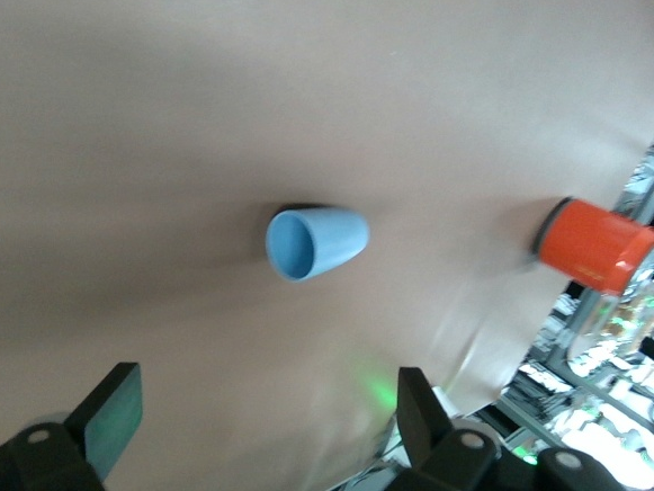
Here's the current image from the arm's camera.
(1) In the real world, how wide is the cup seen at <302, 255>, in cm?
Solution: 7.3
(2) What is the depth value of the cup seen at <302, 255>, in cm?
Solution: 50.6
